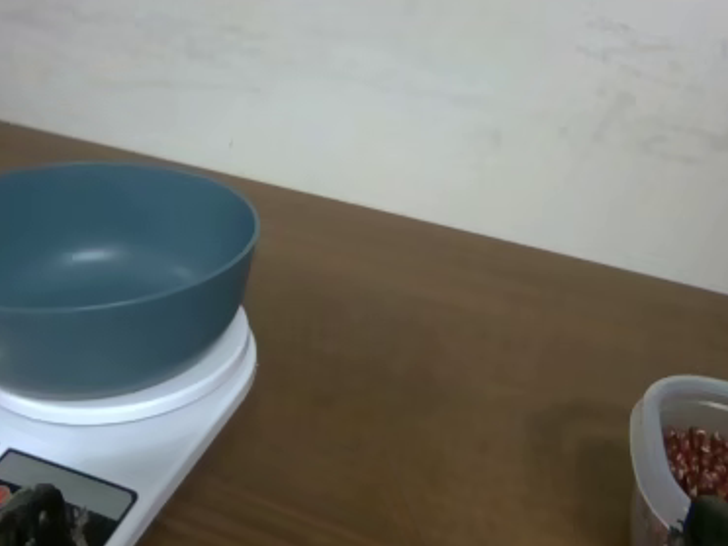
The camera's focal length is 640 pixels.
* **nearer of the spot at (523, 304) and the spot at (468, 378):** the spot at (468, 378)
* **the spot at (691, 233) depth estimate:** 0.566 m
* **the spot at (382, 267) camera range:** 0.544 m
